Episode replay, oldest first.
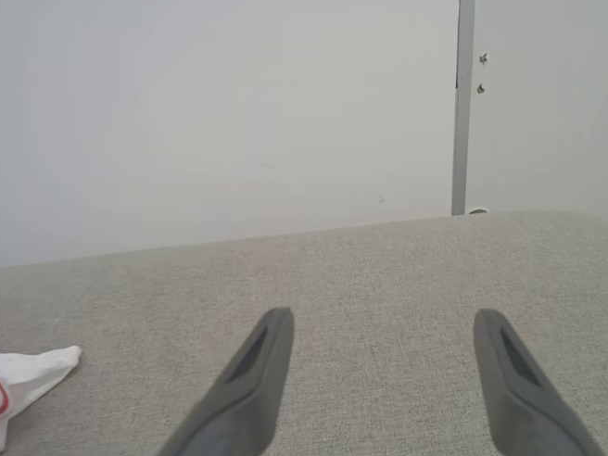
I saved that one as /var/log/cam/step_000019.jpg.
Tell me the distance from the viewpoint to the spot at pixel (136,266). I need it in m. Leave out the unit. 0.419
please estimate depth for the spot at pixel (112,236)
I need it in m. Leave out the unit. 0.624
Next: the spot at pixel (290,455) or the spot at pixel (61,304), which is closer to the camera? spot at pixel (290,455)
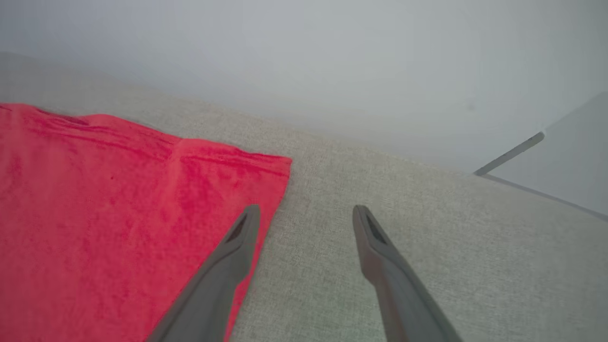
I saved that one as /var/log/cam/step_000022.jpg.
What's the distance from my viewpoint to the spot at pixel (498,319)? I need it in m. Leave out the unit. 0.169
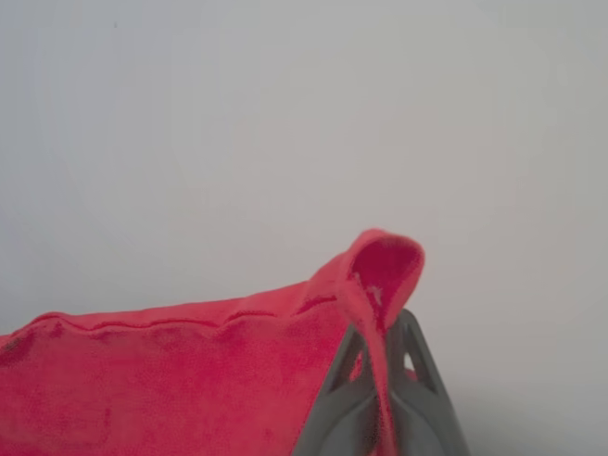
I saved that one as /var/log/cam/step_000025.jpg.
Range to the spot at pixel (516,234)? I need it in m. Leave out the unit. 0.356
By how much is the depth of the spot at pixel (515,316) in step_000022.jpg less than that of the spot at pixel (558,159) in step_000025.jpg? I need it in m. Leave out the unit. 0.136
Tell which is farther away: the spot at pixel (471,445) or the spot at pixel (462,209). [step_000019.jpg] spot at pixel (462,209)
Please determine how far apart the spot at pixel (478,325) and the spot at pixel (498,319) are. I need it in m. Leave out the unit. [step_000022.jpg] 0.018
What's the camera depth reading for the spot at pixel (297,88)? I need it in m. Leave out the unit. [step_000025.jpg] 0.369
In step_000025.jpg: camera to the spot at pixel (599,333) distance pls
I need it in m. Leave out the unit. 0.370
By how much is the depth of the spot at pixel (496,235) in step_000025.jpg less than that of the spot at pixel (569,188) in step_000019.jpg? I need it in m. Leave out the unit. 0.293
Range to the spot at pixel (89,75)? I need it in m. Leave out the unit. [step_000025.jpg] 0.458
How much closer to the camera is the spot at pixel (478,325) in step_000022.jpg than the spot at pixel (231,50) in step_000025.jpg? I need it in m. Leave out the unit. 0.209
